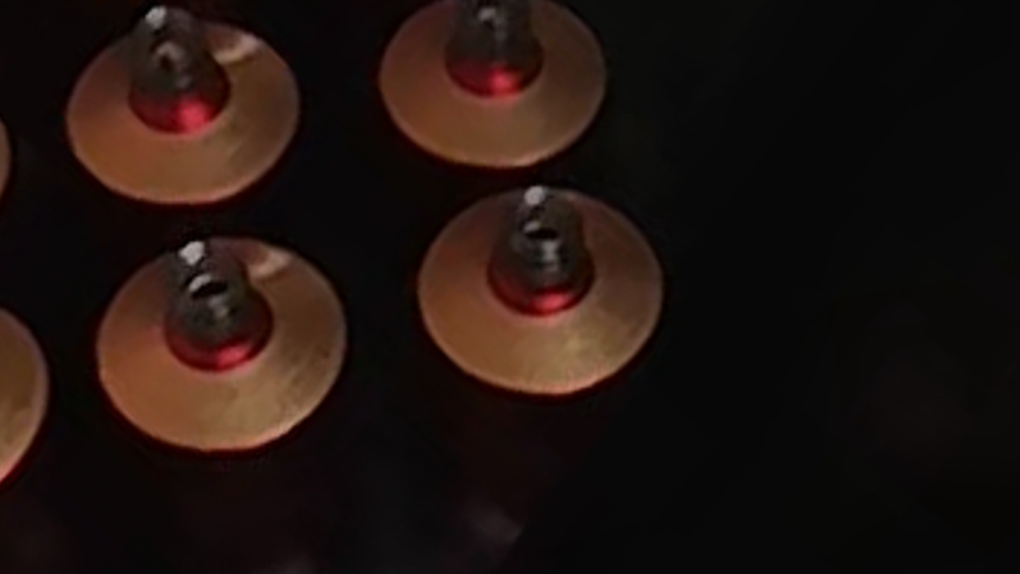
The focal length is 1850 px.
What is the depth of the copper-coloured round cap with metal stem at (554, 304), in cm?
59.8
